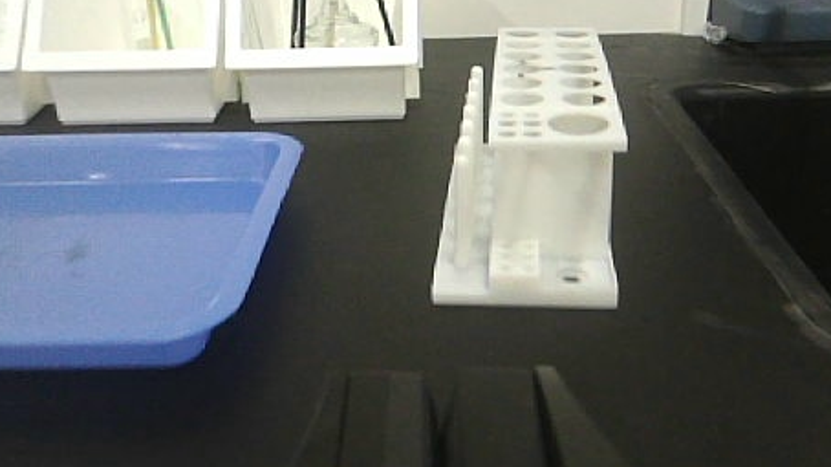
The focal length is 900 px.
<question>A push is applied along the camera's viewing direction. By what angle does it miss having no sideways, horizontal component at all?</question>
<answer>63°</answer>
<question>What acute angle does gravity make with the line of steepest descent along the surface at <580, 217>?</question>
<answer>5°</answer>
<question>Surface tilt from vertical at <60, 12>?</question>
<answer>3°</answer>
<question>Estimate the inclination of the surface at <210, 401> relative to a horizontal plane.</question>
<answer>0°</answer>
